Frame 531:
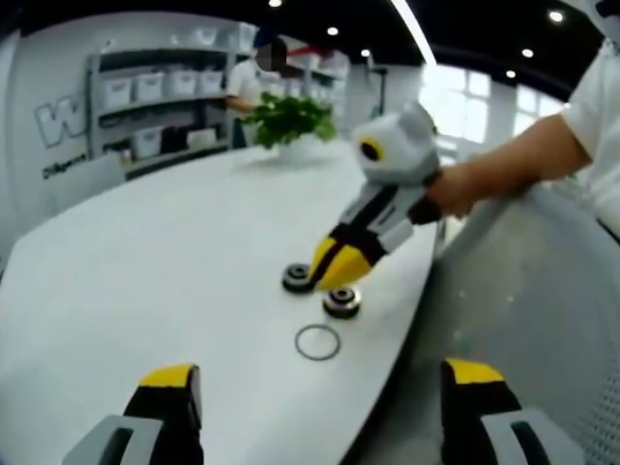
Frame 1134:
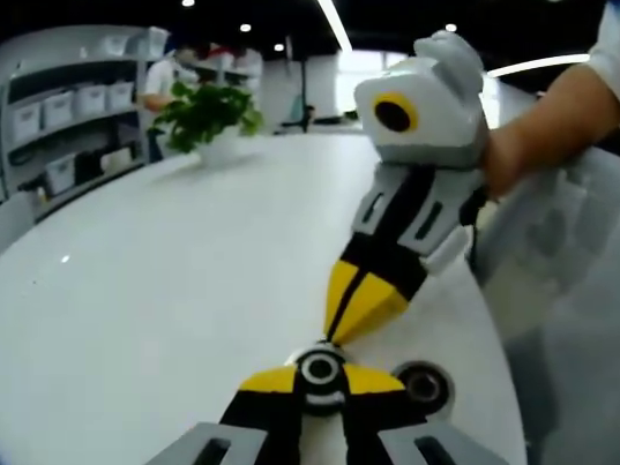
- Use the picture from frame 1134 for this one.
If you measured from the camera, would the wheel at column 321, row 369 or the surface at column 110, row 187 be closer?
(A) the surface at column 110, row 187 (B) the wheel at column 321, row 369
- B
